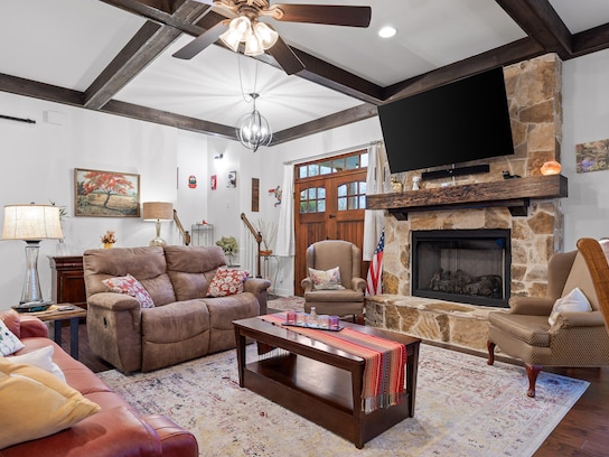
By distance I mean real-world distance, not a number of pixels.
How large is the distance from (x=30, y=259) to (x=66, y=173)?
99.4 inches

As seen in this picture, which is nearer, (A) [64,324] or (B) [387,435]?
(B) [387,435]

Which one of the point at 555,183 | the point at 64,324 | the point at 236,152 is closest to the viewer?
the point at 555,183

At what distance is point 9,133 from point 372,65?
4.37 metres

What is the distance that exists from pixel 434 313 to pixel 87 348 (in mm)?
3421

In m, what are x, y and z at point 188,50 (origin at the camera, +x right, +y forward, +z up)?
(-0.79, 2.61, 1.21)

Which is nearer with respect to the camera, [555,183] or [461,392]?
[461,392]

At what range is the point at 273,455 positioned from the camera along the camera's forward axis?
1870 millimetres

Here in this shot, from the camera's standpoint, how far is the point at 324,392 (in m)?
2.28

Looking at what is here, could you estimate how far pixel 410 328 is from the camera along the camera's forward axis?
4119 mm

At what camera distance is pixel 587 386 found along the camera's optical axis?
2.66 metres

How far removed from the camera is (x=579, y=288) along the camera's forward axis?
2777 mm

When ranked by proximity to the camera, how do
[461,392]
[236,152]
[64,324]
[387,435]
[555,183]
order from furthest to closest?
[236,152] > [64,324] > [555,183] > [461,392] > [387,435]

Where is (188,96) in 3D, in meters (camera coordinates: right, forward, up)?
(-1.56, 5.16, 1.77)

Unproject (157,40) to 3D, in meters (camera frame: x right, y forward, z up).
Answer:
(-1.28, 3.37, 1.64)

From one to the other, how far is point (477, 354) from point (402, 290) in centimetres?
132

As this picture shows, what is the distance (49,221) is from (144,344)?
1.19 metres

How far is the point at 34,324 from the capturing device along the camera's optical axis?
96.4 inches

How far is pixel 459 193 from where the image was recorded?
3.91 m

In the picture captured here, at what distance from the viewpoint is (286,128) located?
21.6 ft

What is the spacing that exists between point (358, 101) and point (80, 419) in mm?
4956

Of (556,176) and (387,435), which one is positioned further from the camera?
(556,176)

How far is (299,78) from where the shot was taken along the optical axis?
4.42 m
